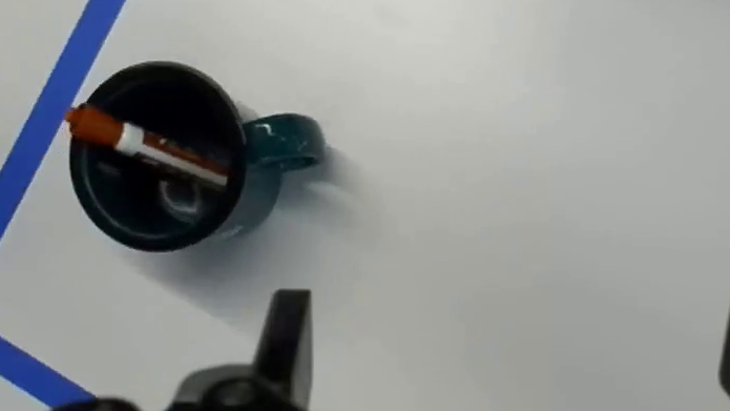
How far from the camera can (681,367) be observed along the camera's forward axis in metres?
0.462

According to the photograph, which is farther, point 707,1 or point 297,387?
point 707,1

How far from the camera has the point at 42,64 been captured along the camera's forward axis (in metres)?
0.532

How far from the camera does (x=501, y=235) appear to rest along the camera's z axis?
1.580ft

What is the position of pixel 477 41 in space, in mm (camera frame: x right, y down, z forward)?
(71, -103, 489)

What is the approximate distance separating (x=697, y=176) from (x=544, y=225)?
0.312ft

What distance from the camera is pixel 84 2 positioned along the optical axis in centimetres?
53.0

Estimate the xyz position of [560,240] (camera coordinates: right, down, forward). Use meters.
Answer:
(0.121, 0.022, 0.476)

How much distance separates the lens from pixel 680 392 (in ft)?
1.514

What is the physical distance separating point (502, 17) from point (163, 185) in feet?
0.791

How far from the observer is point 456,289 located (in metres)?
0.484

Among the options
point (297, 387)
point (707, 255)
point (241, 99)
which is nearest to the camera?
point (297, 387)

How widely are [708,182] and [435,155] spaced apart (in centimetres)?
16.5

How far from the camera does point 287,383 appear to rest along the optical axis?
12.5 centimetres

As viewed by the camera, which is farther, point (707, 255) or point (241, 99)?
point (241, 99)

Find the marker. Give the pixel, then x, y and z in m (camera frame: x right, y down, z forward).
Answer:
(155, 149), at (-0.117, -0.031, 0.435)

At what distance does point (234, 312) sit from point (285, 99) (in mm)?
144

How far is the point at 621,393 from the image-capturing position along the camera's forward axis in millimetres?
467
